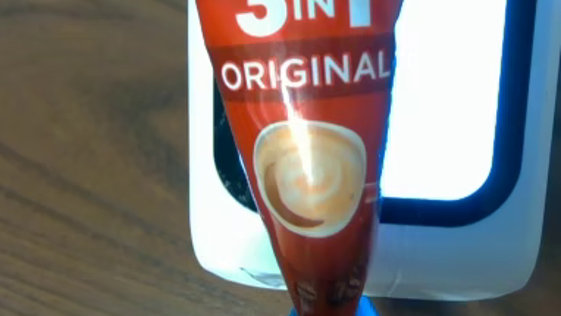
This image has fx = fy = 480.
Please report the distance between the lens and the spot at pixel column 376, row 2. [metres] 0.063 metres
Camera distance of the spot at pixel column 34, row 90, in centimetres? 21.1 centimetres
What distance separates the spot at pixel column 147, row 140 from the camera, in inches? 7.8 inches
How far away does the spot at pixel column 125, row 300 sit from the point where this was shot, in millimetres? 187 millimetres
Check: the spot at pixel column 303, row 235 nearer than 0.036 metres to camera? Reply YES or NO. NO
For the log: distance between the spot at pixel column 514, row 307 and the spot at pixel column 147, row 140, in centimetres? 15.4 centimetres
